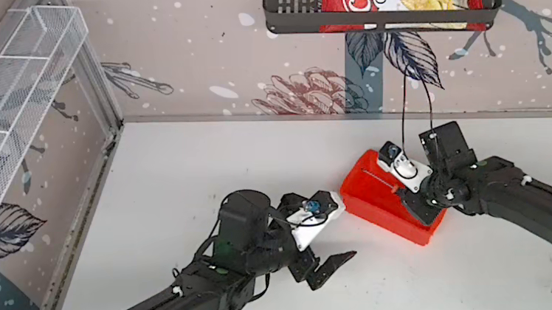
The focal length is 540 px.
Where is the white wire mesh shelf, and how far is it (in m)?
(11, 97), 0.837 m
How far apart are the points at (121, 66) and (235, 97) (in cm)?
25.2
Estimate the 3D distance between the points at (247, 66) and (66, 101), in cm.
37.2
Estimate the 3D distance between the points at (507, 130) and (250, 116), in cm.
60.5
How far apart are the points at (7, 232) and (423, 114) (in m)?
0.87
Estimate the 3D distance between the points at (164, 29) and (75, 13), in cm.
21.1
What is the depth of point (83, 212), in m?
1.14
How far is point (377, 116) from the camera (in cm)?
125.8
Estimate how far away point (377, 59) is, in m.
1.17
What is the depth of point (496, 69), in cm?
118.6
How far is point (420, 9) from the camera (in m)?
0.90
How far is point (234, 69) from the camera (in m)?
1.19
